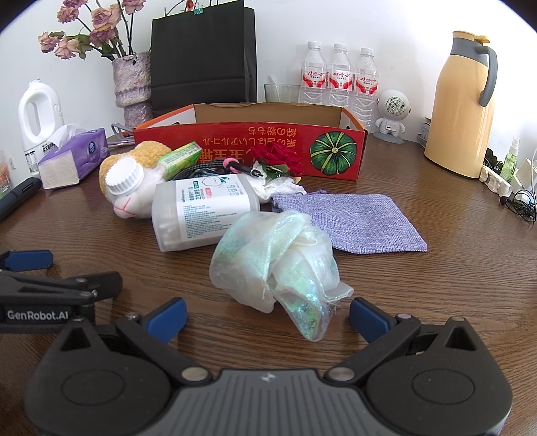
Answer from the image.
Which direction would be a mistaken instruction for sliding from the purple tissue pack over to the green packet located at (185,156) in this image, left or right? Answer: left
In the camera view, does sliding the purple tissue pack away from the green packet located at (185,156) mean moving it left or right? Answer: left
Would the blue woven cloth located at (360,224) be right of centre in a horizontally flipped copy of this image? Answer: no
